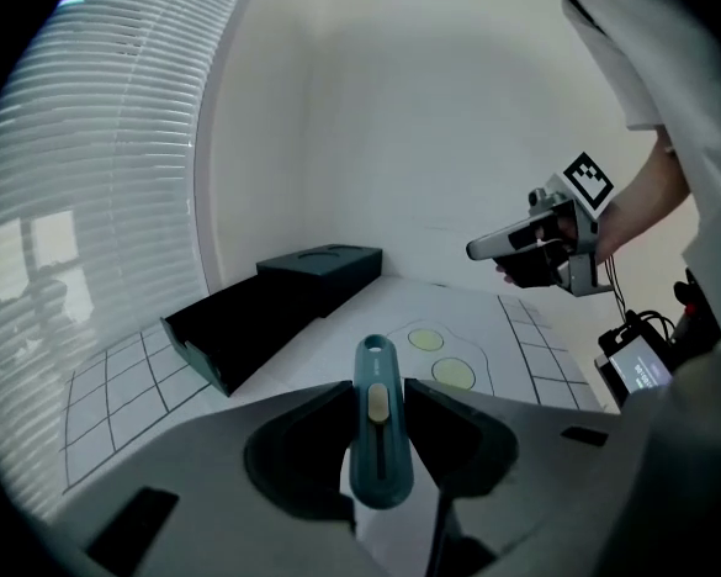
[request] The black box located at (268,305) is how far from the camera? Tell me briefly.
[reply] Estimated at 31.2 cm.
[request] Between pixel (415,136) and pixel (290,215), which is at greater depth? Answer in a sentence.
[reply] Pixel (290,215) is deeper.
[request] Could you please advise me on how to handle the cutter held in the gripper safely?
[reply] Keep the blade retracted when it isn't in use, and hold the cutter by its body.
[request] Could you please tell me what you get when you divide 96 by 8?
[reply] Dividing 96 by 8 gives 12.
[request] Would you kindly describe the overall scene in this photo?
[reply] A gripper in the foreground is holding a teal cutter above a white work surface with grid lines drawn on parts of it. A dark open box sits near the wall, with window blinds on the left. On the right, a person's hand is holding another gripper device with a black-and-white marker on it.
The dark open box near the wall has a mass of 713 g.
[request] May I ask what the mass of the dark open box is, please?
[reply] 713 g
[request] At what distance from the camera does pixel (224,165) appear? Tell me briefly.
[reply] Roughly 28.6 cm.
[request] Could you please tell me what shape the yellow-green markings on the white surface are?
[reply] The yellow-green markings are round.
